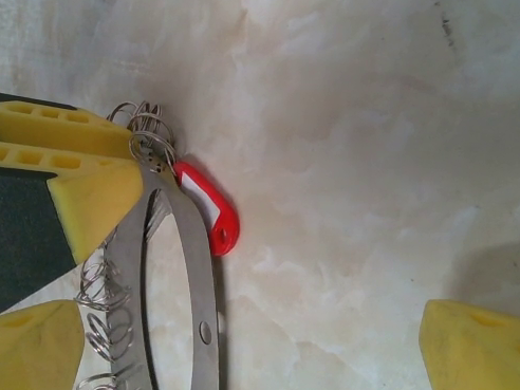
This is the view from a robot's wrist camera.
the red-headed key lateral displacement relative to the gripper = Left: 1.1 cm.
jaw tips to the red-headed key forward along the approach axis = 6.6 cm.
